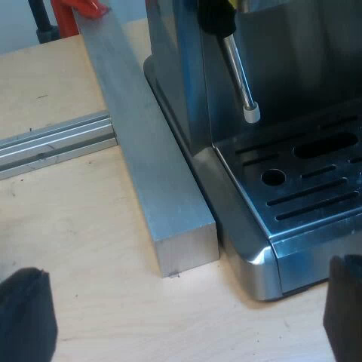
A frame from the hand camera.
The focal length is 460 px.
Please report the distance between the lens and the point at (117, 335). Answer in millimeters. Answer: Depth: 346 mm.
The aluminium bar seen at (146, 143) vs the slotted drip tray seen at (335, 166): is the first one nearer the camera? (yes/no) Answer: No
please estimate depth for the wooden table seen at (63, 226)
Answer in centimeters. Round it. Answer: The depth is 43 cm.
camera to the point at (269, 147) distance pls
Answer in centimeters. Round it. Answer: I'd say 39 cm.
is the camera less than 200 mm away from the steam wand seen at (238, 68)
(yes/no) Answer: No
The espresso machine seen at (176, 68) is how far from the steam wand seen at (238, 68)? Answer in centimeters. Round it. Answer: They're about 5 cm apart.
